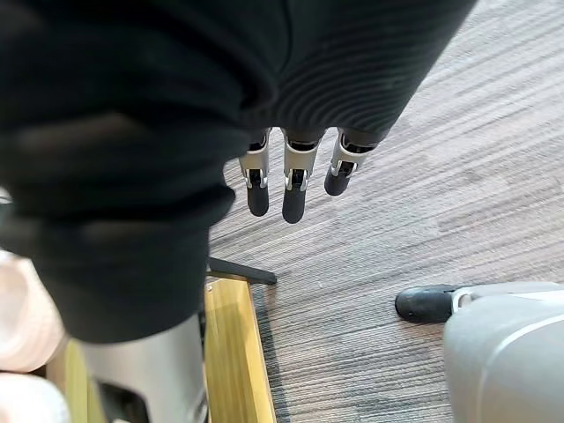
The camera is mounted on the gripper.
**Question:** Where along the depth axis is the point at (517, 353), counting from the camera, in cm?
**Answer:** approximately 11 centimetres

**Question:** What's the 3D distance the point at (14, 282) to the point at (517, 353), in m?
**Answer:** approximately 0.34 metres

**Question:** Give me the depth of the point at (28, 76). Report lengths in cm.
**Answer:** approximately 3 centimetres

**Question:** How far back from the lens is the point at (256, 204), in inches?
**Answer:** approximately 6 inches

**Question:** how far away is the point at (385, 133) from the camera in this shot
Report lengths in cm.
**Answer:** approximately 10 centimetres

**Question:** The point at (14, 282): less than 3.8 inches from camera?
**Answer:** no

